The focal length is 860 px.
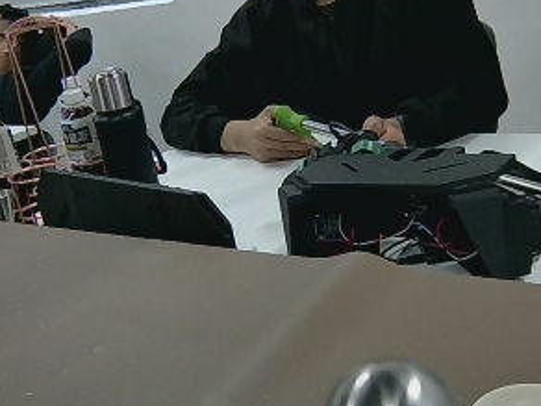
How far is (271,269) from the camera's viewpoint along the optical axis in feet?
2.69

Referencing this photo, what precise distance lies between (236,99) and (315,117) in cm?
25.9

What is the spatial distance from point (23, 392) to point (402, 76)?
1068mm

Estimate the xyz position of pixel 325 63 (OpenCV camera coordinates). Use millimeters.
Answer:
(107, -270, 1662)

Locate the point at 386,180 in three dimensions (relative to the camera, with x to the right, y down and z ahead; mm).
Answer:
(127, -24, 932)

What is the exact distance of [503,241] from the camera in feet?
2.85

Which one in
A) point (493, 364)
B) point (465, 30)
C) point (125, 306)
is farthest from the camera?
point (465, 30)

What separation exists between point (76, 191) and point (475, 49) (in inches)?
32.04

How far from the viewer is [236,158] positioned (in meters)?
1.60

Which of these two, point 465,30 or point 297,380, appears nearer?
point 297,380

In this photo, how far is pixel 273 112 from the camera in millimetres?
1536

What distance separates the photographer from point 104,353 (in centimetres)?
72.7

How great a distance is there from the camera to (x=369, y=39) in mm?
1612

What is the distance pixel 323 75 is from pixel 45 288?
2.991 feet

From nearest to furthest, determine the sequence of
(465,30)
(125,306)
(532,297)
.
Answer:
(532,297)
(125,306)
(465,30)

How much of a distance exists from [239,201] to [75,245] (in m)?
0.41

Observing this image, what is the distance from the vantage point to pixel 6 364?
74.6cm

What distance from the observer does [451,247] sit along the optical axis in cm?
95.9

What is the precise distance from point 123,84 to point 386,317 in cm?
71.9

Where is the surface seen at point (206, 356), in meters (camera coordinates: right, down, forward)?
(-0.050, 0.122, 0.684)

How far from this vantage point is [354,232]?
101.4 cm

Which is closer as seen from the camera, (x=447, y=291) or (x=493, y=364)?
(x=493, y=364)

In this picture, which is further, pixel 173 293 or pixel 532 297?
pixel 173 293
